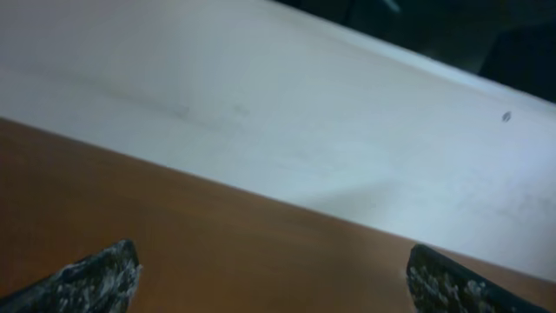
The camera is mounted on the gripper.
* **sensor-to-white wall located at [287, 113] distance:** 58.3 cm
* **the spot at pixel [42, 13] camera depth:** 52.4 cm
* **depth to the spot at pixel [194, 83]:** 56.4 cm
